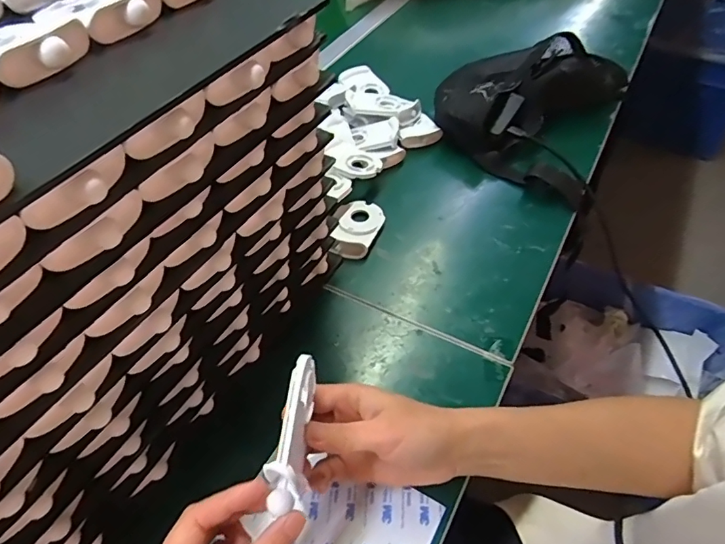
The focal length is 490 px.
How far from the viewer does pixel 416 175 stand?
2.088ft

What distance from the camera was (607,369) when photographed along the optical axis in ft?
3.71

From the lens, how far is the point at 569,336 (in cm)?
124.8

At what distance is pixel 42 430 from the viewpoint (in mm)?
262

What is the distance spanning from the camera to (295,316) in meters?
0.47

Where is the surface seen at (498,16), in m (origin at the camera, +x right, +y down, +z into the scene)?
(0.309, -0.581, 1.120)

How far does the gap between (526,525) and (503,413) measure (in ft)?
0.68

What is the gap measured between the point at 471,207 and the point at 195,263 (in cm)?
37.6

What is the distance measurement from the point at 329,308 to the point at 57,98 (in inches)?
11.49

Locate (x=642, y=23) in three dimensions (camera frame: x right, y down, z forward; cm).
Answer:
(57.0, -50.7, 101.5)

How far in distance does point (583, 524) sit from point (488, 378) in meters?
0.20

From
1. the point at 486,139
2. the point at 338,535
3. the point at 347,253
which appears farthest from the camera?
the point at 486,139

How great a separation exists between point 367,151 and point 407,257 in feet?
0.55

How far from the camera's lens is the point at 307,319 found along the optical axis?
471 millimetres

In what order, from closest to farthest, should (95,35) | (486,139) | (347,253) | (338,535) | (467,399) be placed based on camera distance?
(95,35) < (338,535) < (467,399) < (347,253) < (486,139)

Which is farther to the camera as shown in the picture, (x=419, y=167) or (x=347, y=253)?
(x=419, y=167)

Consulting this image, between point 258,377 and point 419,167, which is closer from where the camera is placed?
point 258,377

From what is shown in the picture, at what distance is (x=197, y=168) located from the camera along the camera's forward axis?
0.27m

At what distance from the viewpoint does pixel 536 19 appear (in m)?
1.12

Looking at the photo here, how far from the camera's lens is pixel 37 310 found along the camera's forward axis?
230 mm

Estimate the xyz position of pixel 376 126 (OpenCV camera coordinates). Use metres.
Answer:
(0.018, -0.199, 0.664)

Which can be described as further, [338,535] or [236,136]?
[338,535]

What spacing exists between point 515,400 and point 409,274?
0.69 meters
